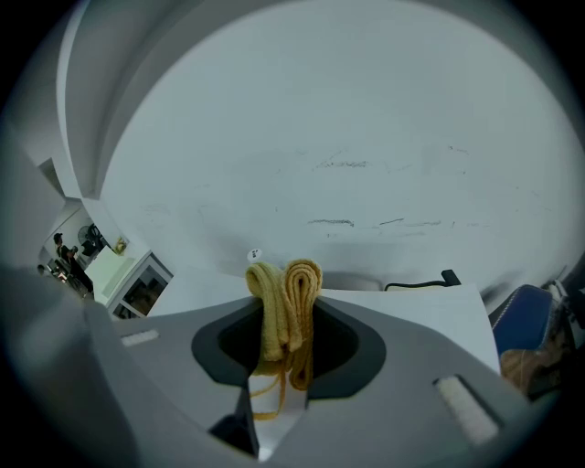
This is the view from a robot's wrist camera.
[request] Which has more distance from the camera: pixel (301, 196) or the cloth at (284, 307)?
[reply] Pixel (301, 196)
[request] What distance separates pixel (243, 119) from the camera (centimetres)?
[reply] 16.1 centimetres
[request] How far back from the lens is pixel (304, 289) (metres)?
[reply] 0.089 metres
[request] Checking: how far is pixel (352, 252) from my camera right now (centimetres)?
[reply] 26.4 centimetres
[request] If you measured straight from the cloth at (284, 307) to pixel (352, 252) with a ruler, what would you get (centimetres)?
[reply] 21.7 centimetres
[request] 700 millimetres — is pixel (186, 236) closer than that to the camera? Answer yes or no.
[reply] Yes
